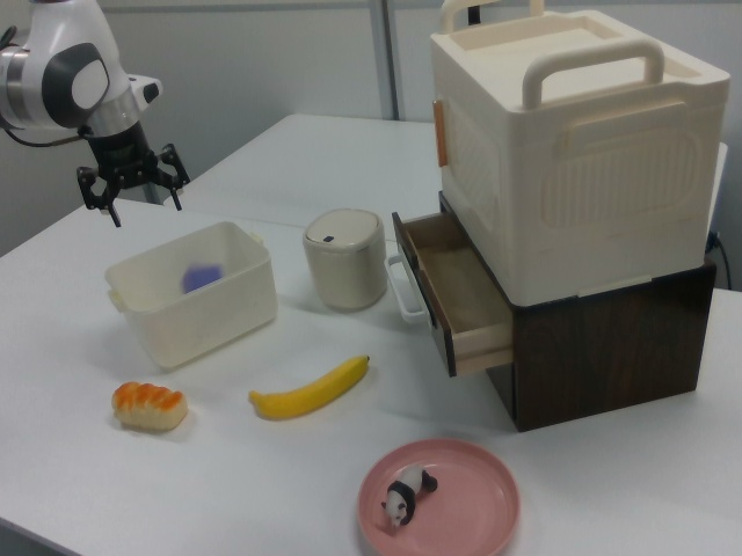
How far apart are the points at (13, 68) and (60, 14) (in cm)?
8.7
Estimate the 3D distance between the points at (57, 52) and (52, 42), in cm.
1.5
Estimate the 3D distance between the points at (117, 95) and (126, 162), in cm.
9.9
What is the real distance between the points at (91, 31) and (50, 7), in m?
0.050
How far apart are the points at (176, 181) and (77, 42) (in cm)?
26.8
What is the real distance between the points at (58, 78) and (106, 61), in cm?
9.9
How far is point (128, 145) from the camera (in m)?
0.968
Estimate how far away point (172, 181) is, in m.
1.063
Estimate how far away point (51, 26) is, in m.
0.818
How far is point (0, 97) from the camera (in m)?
0.806
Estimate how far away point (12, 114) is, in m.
0.818
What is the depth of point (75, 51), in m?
0.826
